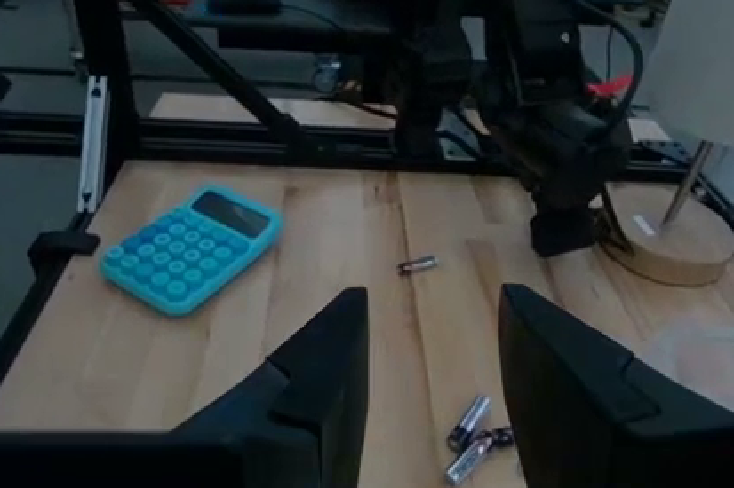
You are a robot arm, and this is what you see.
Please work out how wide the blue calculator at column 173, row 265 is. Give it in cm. 15.5 cm.
